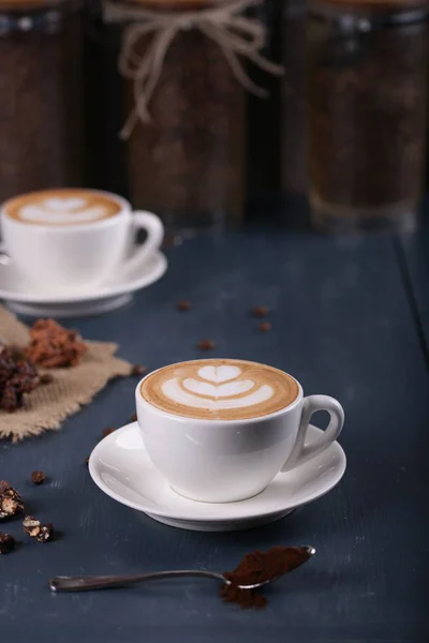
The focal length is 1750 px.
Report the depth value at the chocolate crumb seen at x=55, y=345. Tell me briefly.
120.2 cm or so.
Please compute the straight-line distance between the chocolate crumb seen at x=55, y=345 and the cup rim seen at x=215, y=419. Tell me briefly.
Roughly 28.0 cm in a straight line.
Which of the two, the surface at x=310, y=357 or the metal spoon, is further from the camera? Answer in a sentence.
I'd go with the surface at x=310, y=357.
